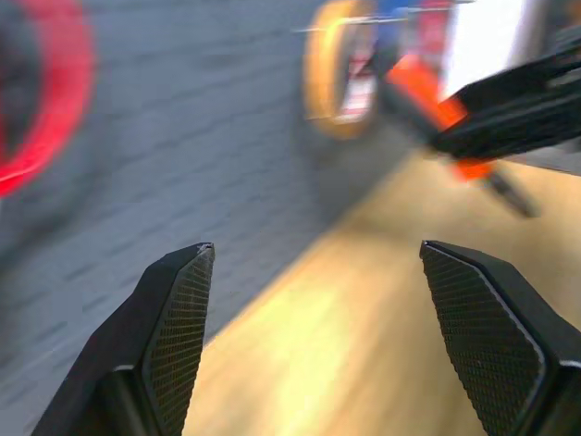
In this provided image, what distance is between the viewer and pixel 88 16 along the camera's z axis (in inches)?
6.34

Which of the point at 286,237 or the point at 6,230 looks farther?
the point at 286,237

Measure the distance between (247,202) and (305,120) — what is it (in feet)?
0.32

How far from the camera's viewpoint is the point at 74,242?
18.3 centimetres

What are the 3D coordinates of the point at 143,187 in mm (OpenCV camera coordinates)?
(-85, -18, 210)

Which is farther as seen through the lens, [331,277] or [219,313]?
[331,277]

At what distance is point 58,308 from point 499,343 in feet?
0.66

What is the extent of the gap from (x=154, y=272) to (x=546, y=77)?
0.23 meters

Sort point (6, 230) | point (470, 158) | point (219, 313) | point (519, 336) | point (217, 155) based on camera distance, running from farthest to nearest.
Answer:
point (219, 313) > point (217, 155) > point (470, 158) > point (6, 230) > point (519, 336)

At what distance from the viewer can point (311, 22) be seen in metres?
0.29

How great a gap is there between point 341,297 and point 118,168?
0.734ft

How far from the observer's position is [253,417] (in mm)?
245

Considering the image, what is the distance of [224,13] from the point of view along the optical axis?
22.2 cm

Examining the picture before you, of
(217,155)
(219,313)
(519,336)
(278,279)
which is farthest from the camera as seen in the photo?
(278,279)

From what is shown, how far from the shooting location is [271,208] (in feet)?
1.07

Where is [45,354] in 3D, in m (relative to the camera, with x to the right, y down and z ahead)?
(-0.129, 0.072, 0.188)

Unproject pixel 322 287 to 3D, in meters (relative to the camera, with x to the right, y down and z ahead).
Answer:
(0.030, 0.066, 0.347)

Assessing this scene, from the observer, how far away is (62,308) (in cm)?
18.8

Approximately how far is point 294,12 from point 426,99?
0.450 ft

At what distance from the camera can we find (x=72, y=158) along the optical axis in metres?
0.17

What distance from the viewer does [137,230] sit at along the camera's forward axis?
21.4cm

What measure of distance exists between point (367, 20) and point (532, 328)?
331 mm

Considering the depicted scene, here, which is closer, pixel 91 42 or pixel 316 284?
pixel 91 42
